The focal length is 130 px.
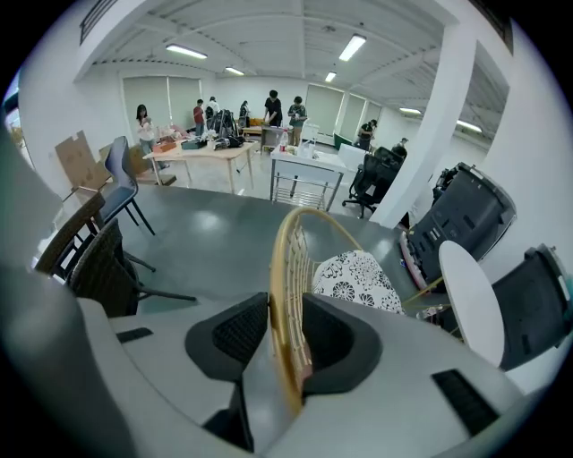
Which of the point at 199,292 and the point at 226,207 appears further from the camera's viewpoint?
the point at 226,207

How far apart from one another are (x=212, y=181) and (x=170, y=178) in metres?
0.87

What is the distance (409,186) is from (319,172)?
3.184 feet

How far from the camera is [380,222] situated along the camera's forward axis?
1.50m

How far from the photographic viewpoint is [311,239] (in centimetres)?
118.8

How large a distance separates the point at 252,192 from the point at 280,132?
2441mm

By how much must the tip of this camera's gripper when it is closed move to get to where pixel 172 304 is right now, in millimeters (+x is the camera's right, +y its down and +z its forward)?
(-727, 442, 540)

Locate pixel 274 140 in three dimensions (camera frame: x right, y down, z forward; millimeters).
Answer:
(-343, -2530, 3514)

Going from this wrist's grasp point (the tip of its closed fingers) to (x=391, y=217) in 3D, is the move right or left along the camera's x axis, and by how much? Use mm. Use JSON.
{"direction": "right", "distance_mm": 1276}

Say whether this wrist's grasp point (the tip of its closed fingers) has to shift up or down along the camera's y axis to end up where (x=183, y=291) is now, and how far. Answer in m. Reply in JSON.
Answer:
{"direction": "down", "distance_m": 0.366}

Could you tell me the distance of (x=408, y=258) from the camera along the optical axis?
1076 millimetres

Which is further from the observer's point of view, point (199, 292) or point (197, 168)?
point (197, 168)

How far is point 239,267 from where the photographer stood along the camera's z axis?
0.91 metres

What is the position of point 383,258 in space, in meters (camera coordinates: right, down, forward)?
(0.961, 0.307, 1.150)

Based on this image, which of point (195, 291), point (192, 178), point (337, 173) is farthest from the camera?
point (192, 178)

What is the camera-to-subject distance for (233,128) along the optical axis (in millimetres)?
1405

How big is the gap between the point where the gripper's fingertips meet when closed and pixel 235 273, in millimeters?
878

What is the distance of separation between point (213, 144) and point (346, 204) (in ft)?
7.11

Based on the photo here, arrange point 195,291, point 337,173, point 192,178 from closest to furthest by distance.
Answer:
point 195,291, point 337,173, point 192,178

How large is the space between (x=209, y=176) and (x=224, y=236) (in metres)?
1.93

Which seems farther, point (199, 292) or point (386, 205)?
point (386, 205)

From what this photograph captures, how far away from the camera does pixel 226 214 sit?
1265 millimetres

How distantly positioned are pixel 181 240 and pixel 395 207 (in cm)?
217.0

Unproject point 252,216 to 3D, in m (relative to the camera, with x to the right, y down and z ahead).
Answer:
(-0.325, -0.117, 1.290)

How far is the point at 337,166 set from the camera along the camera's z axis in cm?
118.2

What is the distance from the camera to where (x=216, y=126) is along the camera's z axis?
130.3 centimetres

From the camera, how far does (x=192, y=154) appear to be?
3.867ft
